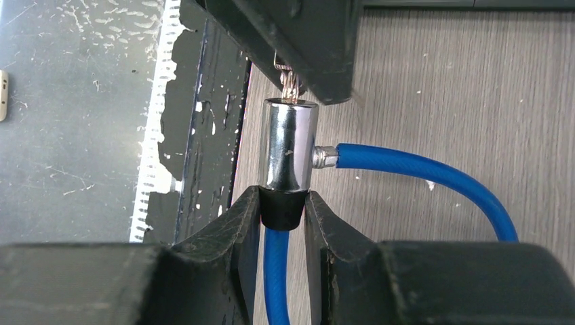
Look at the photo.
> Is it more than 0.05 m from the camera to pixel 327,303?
yes
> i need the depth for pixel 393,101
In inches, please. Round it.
11
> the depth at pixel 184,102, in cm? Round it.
34
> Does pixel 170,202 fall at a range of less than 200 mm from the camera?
no
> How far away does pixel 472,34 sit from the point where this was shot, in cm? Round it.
25
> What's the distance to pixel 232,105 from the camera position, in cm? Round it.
33
